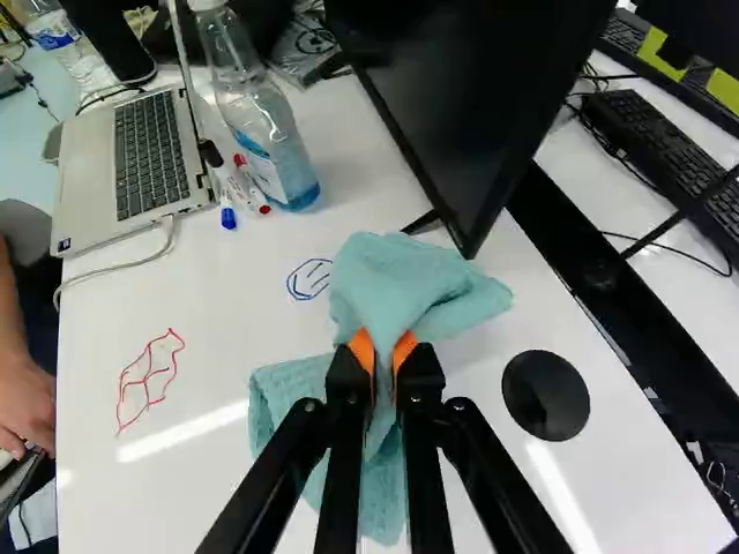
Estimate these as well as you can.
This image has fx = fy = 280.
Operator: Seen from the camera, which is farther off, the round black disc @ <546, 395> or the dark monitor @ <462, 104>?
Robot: round black disc
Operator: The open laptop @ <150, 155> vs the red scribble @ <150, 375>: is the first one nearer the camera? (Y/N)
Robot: N.
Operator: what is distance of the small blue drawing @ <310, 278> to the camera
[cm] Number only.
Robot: 35.0
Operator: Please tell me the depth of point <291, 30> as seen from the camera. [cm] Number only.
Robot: 54.8
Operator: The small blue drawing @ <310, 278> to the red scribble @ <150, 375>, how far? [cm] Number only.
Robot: 20.7
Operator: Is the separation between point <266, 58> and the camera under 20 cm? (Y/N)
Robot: N.
